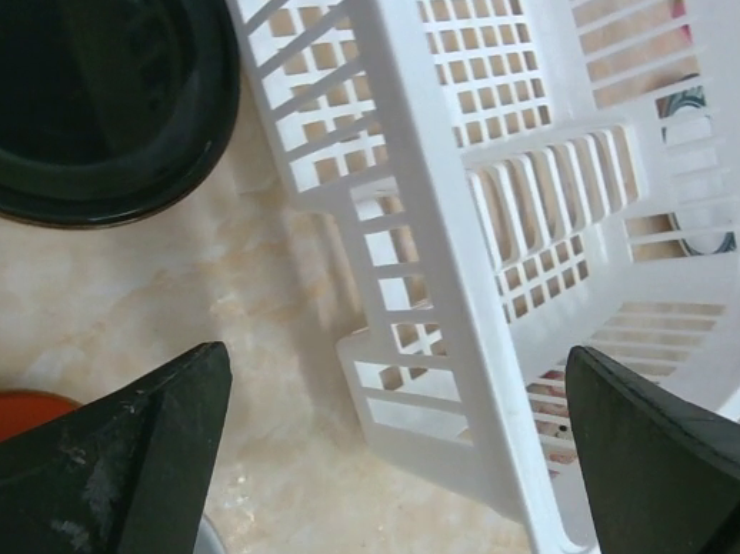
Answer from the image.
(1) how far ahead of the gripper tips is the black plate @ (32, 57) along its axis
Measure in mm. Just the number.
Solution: 142
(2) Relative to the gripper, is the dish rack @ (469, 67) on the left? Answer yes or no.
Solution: no
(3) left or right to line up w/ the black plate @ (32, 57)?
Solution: left
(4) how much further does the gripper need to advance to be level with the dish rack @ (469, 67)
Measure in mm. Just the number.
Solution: 286
